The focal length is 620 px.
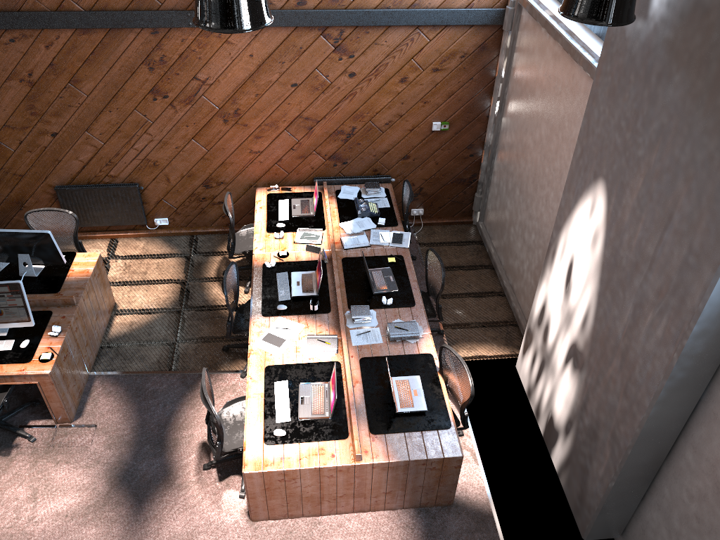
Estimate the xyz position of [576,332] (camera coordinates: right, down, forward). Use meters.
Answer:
(1.75, 0.51, 5.02)

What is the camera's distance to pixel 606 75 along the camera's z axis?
436 cm

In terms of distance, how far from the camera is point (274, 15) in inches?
263

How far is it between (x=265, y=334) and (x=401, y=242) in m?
2.02

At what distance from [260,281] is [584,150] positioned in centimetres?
344

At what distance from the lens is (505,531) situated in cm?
526

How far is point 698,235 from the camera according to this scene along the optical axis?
3.43 meters

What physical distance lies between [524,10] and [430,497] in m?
5.07

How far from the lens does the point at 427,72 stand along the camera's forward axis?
732cm

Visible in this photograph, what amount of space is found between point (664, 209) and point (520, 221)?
133 inches

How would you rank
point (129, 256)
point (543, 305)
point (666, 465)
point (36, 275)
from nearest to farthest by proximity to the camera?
point (666, 465) → point (543, 305) → point (36, 275) → point (129, 256)

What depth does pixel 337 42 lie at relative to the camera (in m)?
6.99

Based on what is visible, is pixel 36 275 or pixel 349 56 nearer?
pixel 36 275

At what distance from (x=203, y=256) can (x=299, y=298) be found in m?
2.24

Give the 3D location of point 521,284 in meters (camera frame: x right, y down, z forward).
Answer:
(1.86, 0.17, 7.18)

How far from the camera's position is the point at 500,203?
778cm

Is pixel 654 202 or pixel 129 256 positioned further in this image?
pixel 129 256

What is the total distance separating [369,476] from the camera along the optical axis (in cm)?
500

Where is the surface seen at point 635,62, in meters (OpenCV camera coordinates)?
(1.76, -1.32, 3.98)

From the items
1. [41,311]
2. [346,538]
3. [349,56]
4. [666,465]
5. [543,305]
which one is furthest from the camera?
[349,56]

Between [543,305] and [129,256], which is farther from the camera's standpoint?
[129,256]

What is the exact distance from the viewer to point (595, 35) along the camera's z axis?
5511 mm

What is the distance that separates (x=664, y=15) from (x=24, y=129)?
22.1 feet
